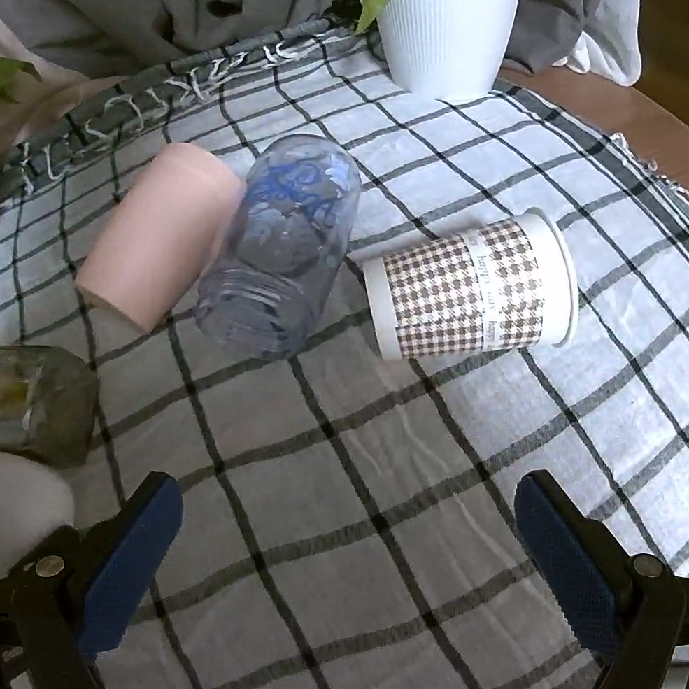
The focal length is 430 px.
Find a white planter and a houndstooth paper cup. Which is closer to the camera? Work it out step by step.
White planter: at (447, 21), depth ≈ 26.9 cm
Houndstooth paper cup: at (471, 294), depth ≈ 18.1 cm
Compare the depths: 18.1 < 26.9
Closer to the camera: houndstooth paper cup
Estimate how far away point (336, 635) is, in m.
0.165
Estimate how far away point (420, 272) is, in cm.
18.7
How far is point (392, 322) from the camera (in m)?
0.190
